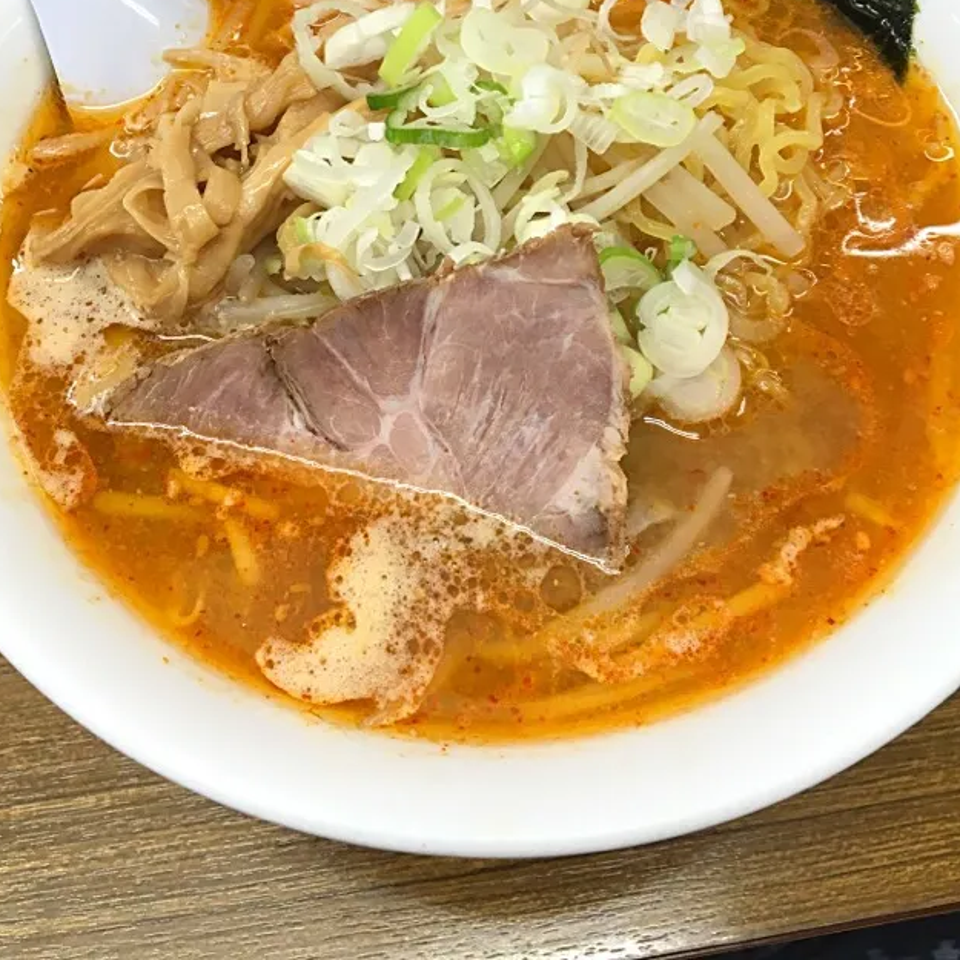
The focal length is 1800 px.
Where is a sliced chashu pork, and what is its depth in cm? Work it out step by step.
Pixel: (435, 390)
Endpoints: (122, 390), (624, 400)
Size in pixels = √((624 − 122)² + (400 − 390)²) = 502 px
Actual size ≈ 8.5 cm
Depth = focal length × actual size ÷ size in pixels = 1800 × 8.5 ÷ 502 = 30.5 cm
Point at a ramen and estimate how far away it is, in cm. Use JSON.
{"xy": [495, 314], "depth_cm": 30.0}
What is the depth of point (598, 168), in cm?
32.0
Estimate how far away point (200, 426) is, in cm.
30.8
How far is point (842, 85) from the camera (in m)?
0.35
